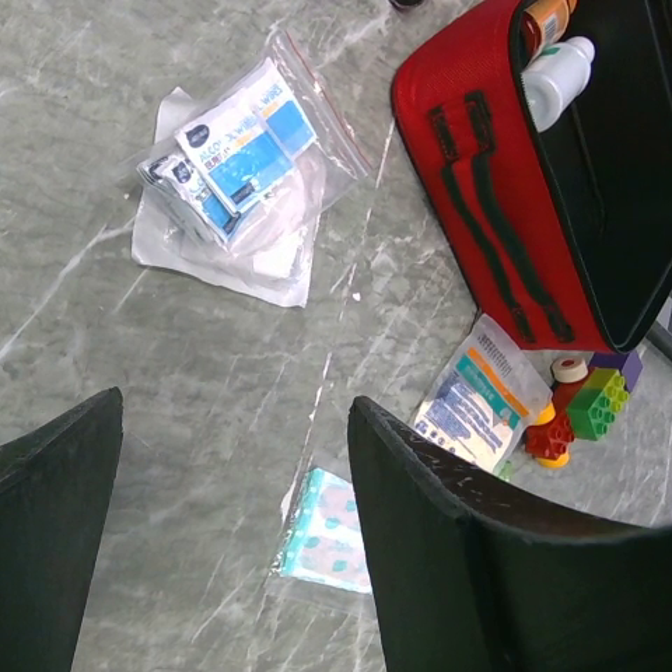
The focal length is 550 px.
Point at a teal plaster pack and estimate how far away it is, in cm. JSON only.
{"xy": [331, 532], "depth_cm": 35.0}
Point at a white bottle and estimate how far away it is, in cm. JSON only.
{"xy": [552, 77], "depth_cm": 40.3}
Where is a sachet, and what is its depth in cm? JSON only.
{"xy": [487, 395], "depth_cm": 42.1}
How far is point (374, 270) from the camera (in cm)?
37.3
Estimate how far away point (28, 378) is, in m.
0.251
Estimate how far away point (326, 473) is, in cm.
34.9
